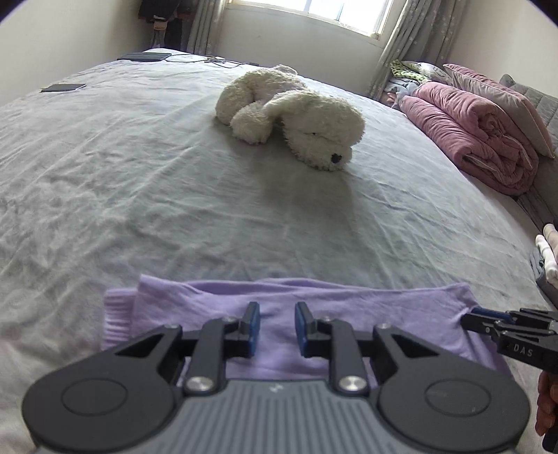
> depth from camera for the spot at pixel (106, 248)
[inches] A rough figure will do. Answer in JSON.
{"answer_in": 7}
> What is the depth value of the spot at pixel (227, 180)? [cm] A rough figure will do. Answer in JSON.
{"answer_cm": 29}
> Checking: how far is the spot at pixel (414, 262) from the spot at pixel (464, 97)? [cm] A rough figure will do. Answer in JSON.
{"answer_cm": 93}
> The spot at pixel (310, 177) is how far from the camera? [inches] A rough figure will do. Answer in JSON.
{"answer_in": 14}
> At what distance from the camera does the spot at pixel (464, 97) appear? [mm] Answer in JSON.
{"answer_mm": 693}
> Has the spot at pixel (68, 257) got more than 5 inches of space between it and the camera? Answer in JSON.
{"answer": true}
